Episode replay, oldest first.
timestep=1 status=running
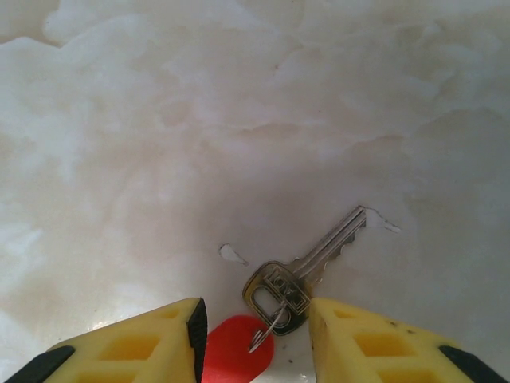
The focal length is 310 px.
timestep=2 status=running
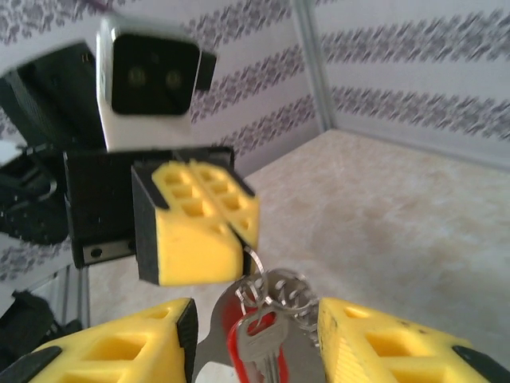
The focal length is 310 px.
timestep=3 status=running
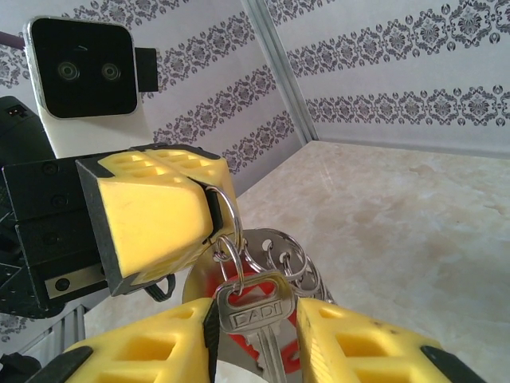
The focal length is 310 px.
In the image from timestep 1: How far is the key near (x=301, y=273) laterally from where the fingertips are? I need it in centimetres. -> right by 1.6 cm
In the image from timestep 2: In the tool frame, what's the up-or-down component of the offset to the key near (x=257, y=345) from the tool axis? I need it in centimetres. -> down by 3.3 cm
